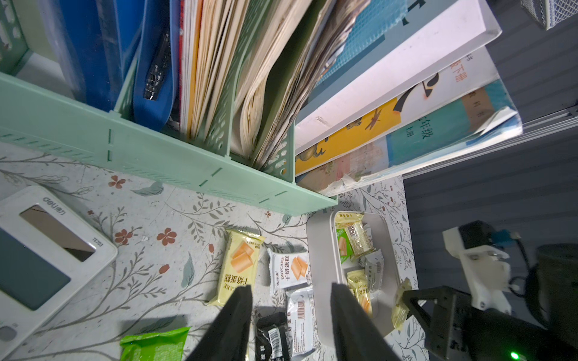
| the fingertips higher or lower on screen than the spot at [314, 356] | Higher |
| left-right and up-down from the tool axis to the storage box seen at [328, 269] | 6 cm to the right; 16 cm down |
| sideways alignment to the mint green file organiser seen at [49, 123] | 16 cm to the left |
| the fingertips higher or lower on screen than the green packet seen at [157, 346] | Higher |
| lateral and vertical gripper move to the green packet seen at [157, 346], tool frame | 11 cm to the left; 11 cm down |
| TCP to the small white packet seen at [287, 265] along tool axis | 14 cm |
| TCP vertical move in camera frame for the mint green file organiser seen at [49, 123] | Up |
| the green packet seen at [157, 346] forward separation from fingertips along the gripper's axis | 3 cm |
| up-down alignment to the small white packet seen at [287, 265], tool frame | 14 cm down |
